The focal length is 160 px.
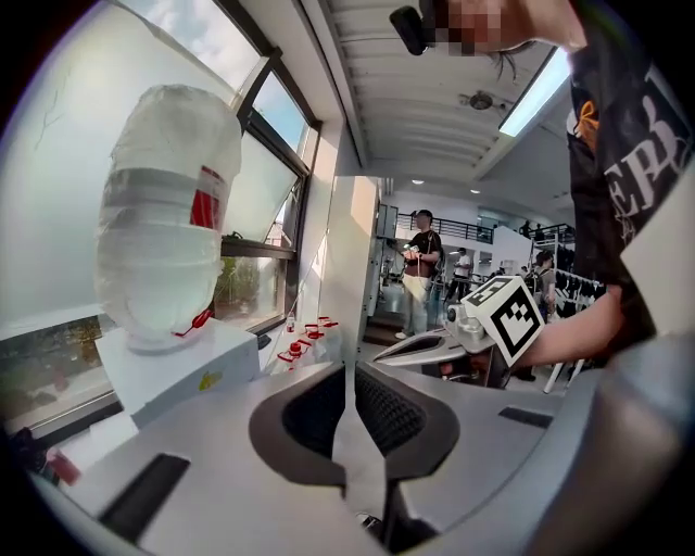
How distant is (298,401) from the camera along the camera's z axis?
0.208 ft

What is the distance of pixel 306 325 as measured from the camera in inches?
48.88

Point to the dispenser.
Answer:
(179, 365)

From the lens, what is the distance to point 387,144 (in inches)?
80.87

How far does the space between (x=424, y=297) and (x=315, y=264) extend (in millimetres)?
1342

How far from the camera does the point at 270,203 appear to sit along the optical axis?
1.293 m

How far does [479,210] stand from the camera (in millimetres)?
5894

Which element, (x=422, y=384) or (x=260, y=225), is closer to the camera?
(x=422, y=384)

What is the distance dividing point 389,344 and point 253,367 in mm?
1983

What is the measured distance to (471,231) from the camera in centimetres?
617.2

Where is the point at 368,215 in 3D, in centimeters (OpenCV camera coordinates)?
(16.9, -57.9, 141.1)

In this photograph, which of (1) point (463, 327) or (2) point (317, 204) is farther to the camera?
(2) point (317, 204)

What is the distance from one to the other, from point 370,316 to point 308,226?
1.598m

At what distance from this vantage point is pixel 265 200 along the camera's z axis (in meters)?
1.208

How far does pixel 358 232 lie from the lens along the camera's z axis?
144.2cm

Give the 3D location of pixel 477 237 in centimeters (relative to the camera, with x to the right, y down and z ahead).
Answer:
(569.3, -190.9, 614.1)

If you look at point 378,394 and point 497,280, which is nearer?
point 378,394

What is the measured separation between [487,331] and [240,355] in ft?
1.390
